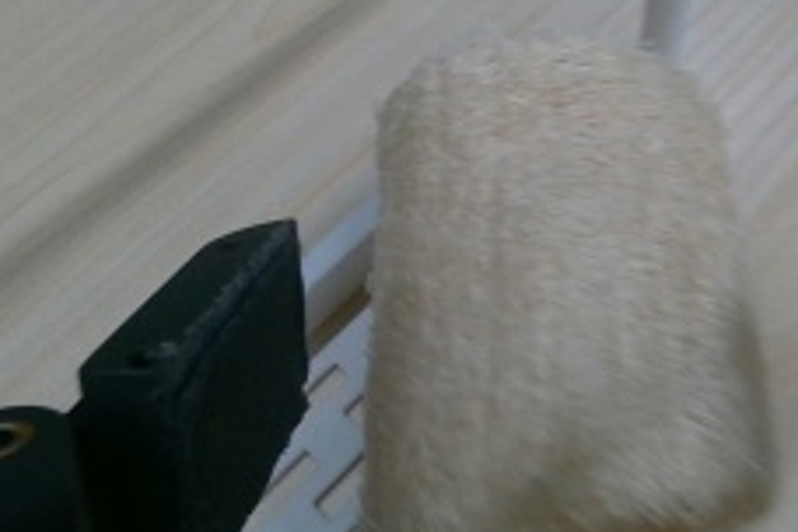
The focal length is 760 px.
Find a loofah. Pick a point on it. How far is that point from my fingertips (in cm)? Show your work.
Where the fingertips would meet: pixel (569, 271), depth ≈ 11.4 cm
Loofah: pixel (561, 407), depth ≈ 9.7 cm
Ahead = object depth − fingertip depth = 9.7 − 11.4 = -1.7 cm
Right of the fingertips ≈ -0.2 cm
Down from the fingertips ≈ 1.6 cm
Straight-line distance = √(ahead² + right² + down²) = √((-1.7)² + (-0.2)² + 1.6²) = 2.3 cm
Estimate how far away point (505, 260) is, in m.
0.10
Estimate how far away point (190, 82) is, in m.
0.20
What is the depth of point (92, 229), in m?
0.18
